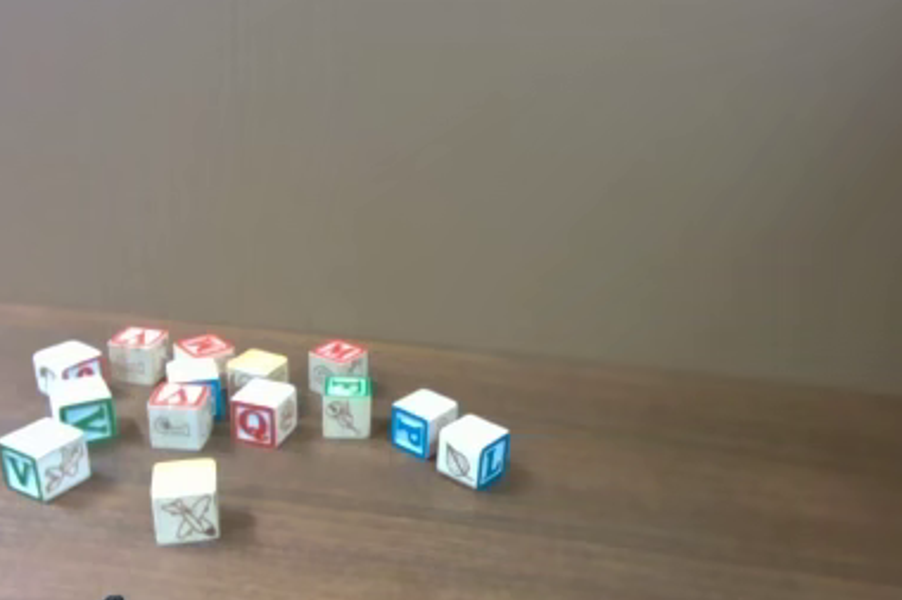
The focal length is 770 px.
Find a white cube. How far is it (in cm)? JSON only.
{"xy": [186, 501], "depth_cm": 37.7}
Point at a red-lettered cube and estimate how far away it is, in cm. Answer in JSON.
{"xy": [264, 404], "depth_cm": 46.7}
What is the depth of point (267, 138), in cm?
57.7
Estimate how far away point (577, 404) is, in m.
0.57
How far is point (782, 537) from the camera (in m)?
0.45
